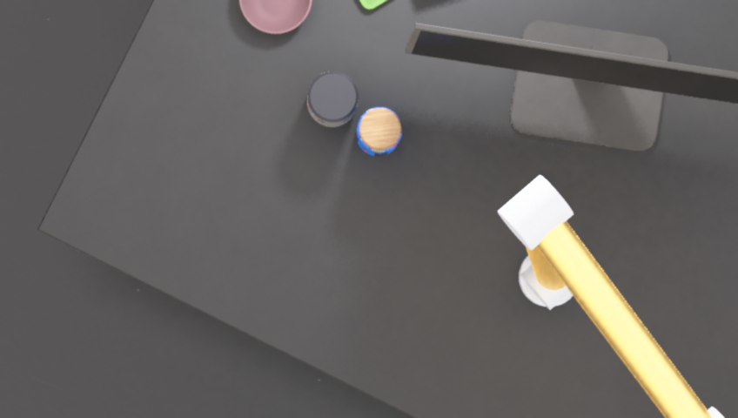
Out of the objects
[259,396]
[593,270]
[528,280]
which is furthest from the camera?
[259,396]

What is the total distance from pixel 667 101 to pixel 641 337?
604 millimetres

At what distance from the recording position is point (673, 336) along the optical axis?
13.996ft

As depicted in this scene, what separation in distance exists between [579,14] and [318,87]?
1.381ft

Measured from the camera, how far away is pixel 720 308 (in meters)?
4.269

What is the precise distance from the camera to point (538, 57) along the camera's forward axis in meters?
3.946

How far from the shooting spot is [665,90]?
412.5cm

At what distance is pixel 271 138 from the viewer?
13.987ft

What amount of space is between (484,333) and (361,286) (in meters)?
0.195

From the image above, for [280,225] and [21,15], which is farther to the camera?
[21,15]

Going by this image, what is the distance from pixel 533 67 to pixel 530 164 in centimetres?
22.8

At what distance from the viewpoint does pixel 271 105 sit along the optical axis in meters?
4.265

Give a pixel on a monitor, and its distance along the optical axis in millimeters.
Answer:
[581,79], 4156 millimeters

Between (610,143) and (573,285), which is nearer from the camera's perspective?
(573,285)

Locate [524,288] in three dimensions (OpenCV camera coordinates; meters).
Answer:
(0.228, 0.117, 4.231)

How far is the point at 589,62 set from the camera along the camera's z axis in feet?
12.803

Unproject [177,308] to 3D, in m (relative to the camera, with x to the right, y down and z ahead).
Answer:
(-0.327, 0.170, 4.908)

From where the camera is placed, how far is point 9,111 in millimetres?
4914
